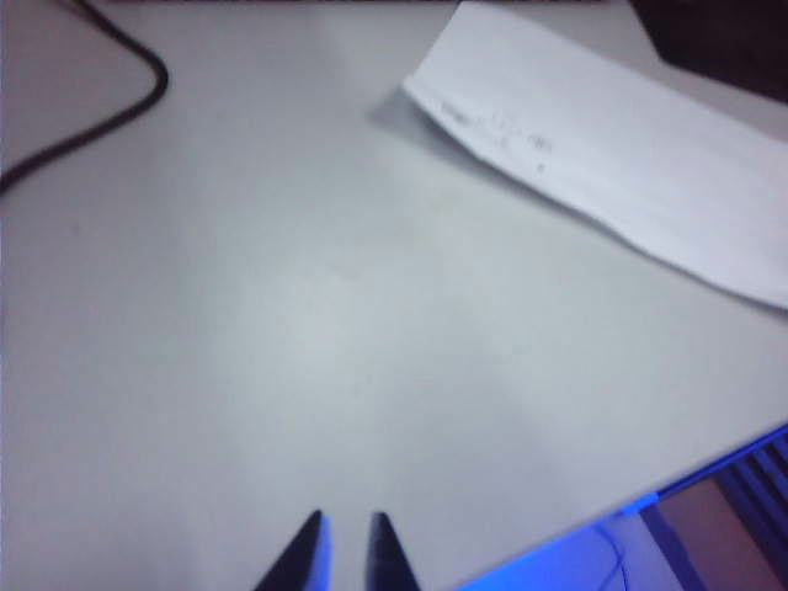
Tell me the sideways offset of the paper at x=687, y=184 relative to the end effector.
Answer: right 18.4cm
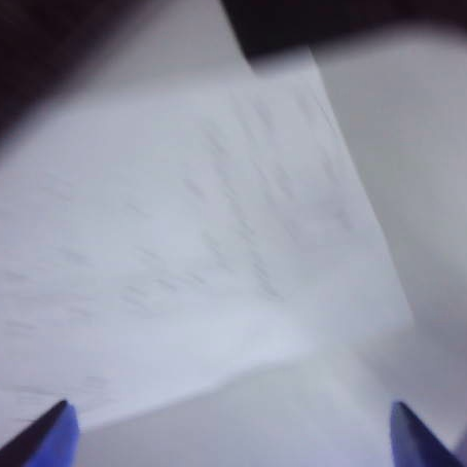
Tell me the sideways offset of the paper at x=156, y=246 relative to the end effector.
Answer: left 7.3cm
